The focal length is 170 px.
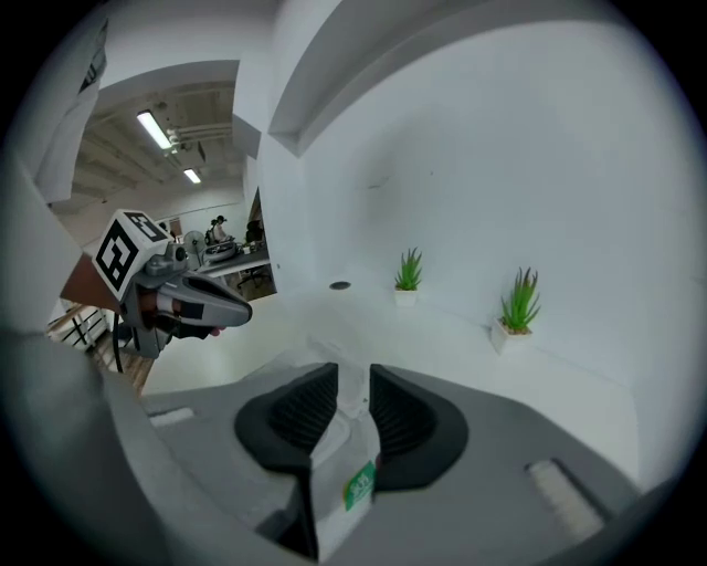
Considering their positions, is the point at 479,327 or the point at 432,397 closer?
the point at 432,397

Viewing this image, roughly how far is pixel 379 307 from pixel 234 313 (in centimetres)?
29.1

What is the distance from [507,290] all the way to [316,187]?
0.768 m

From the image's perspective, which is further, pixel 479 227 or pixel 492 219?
pixel 479 227

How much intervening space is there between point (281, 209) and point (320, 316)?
0.712 metres

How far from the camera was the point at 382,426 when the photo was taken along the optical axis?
8.4cm

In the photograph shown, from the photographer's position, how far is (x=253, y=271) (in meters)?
2.996

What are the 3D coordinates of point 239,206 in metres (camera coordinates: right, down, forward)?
(-3.489, -2.328, 4.169)

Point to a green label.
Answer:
(359, 484)

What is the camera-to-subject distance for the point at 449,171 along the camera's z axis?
24.9 centimetres

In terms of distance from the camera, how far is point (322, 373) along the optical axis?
90 mm

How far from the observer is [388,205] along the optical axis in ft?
1.285

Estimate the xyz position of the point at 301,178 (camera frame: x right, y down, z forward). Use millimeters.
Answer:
(-293, -571, 797)

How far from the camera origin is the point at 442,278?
32.4 centimetres

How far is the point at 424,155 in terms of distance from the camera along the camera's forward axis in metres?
0.274

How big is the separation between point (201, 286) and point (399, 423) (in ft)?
0.812

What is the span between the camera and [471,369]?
0.633 feet

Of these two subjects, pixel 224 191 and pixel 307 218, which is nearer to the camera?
pixel 307 218
